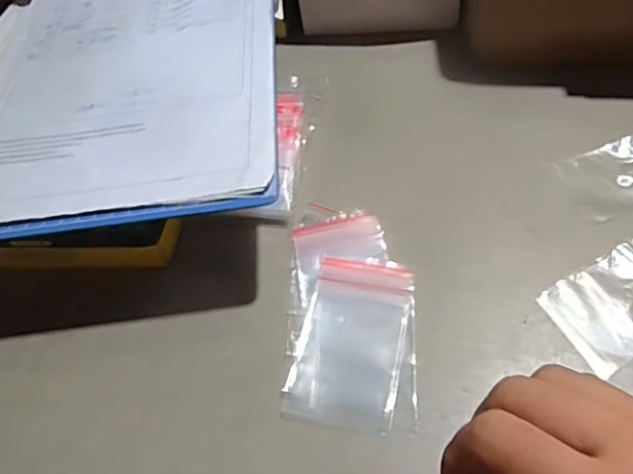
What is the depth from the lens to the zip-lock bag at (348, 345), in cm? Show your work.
Opposite edges: (348, 258), (348, 427)
True size across the view ~ 10.1 cm
Apparent size = 427 - 258 = 169 px
Focal length ~ 570 px
Distance = focal length * true size / apparent size = 570 * 10.1 / 169 = 34.1 cm
